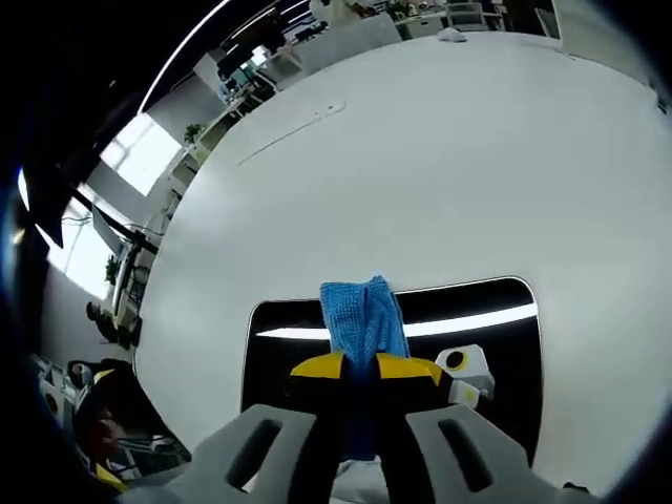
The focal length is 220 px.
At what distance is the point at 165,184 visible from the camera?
338.8 centimetres

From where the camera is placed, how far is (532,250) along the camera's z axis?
0.367 feet

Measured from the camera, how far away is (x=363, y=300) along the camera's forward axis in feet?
0.40

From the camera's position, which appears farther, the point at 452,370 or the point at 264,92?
the point at 264,92

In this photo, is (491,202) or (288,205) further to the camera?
(288,205)

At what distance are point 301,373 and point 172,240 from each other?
24.58 inches

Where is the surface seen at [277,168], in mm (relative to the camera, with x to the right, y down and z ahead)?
(-111, -136, 314)

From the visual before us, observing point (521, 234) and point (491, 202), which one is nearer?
point (521, 234)

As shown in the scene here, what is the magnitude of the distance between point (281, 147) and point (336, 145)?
0.468ft

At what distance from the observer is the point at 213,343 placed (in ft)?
0.68

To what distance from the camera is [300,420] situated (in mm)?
52

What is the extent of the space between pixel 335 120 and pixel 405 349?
1.124 feet

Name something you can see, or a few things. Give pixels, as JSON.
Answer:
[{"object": "mirror", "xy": [473, 315]}]

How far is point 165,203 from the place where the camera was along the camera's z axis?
3.48 m

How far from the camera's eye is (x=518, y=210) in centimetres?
12.8

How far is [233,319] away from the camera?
0.21 meters

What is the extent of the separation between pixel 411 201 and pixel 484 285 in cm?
9.1

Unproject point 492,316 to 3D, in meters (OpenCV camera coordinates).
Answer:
(0.085, 0.036, 0.107)
